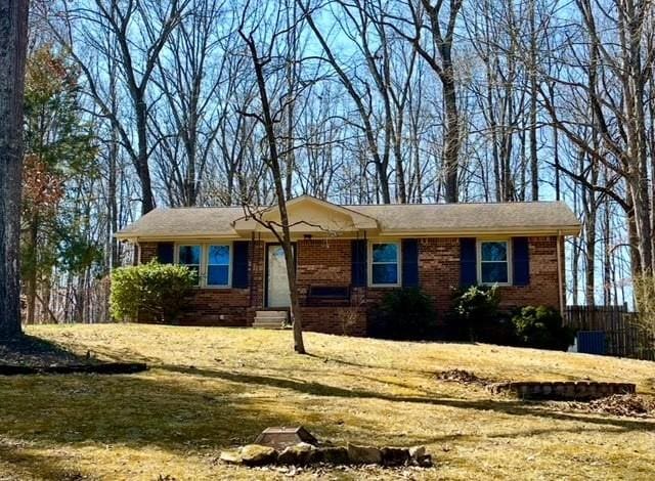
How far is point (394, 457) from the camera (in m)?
4.988
